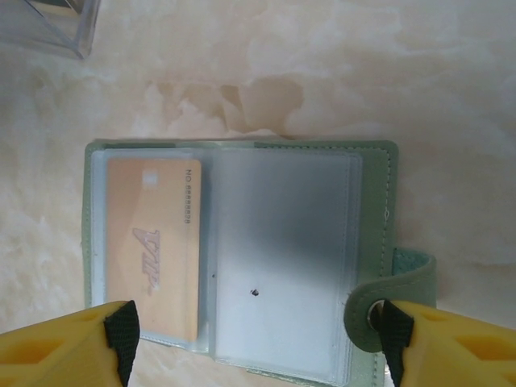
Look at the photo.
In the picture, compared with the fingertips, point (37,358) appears lower.
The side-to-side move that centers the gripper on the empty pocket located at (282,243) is 0.010 m right.
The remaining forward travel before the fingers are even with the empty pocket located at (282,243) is 0.042 m.
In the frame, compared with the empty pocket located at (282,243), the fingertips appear lower.
